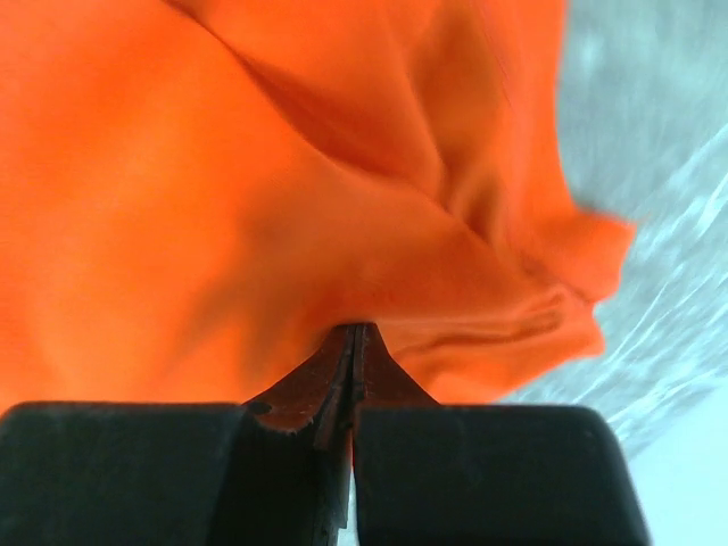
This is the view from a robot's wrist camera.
- the orange t-shirt near column 228, row 205 camera depth: 117mm.
- farther from lens, the point at column 155, row 248 or the point at column 499, row 370: The point at column 499, row 370.
- camera proximity the point at column 629, row 40 vs the point at column 544, row 367: The point at column 629, row 40.
- how much farther the point at column 672, row 198 is than the point at column 427, row 456: 154mm.
- point-to-point distance the point at column 672, row 198–the point at column 155, row 248: 197mm.
- true distance the orange t-shirt near column 228, row 205 to the point at column 499, row 370: 139mm.
